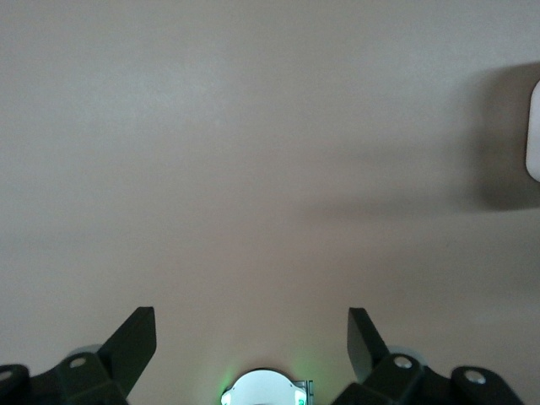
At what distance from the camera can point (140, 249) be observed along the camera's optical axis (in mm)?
612

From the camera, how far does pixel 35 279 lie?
0.629m

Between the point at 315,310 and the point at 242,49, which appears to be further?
the point at 315,310

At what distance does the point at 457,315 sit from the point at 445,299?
44 millimetres

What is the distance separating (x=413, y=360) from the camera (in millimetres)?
106

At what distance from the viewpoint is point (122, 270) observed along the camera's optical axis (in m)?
0.622

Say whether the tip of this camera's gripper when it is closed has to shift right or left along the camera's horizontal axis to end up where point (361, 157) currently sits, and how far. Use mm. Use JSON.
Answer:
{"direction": "right", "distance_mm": 166}

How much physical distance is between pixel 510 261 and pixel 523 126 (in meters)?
0.244

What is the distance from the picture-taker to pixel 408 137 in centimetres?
56.3

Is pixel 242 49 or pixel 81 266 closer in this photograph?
pixel 242 49

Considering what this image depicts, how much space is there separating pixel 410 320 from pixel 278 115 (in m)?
0.463

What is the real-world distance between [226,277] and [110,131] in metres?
0.333

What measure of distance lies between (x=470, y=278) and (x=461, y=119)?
0.972 ft

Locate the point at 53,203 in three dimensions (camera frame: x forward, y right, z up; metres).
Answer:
(0.596, -0.403, 0.005)

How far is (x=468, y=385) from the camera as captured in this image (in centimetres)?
9.2

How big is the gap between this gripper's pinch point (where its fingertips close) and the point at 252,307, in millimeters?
489

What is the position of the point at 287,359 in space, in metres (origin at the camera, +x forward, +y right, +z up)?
(0.659, 0.030, -0.311)

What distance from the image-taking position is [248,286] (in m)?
0.624

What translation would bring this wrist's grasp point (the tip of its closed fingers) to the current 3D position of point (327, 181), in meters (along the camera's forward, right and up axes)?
(0.415, 0.108, 0.105)

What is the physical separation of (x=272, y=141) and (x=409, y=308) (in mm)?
411

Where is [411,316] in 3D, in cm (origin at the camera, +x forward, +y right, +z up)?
(63.1, 26.9, -21.5)

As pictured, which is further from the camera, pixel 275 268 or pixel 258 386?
pixel 258 386

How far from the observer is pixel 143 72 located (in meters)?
0.543

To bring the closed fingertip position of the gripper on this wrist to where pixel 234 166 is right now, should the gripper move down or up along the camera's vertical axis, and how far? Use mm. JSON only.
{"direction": "up", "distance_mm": 132}

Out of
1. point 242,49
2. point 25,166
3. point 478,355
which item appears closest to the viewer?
point 242,49

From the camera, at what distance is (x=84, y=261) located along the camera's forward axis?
61.9 centimetres

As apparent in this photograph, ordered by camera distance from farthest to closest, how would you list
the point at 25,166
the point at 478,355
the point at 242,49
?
the point at 478,355
the point at 25,166
the point at 242,49
